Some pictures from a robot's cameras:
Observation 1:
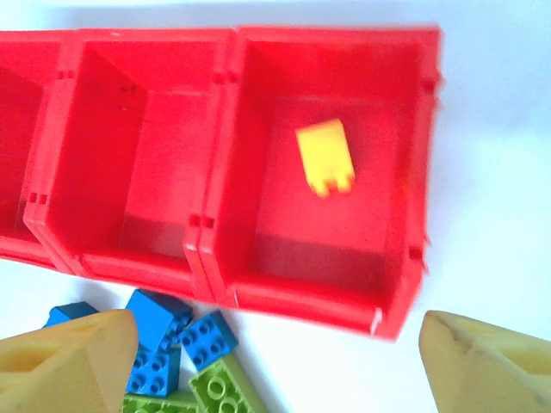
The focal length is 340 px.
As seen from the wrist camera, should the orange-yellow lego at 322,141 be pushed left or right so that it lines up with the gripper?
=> left
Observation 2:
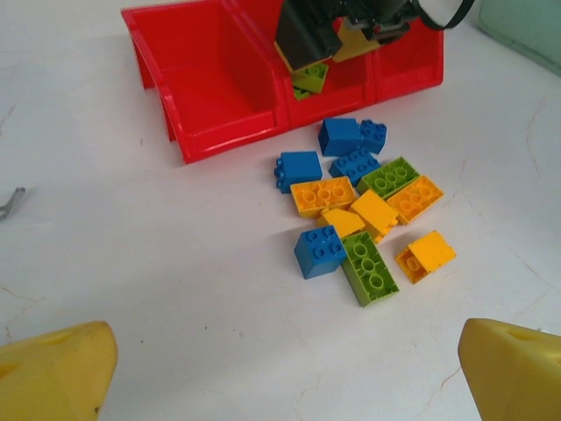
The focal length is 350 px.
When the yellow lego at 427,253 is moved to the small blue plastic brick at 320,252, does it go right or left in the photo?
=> left
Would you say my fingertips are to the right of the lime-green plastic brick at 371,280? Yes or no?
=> No.
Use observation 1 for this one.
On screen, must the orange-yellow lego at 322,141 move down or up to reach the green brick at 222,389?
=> down
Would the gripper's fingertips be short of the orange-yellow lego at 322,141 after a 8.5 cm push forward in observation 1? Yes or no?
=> Yes.
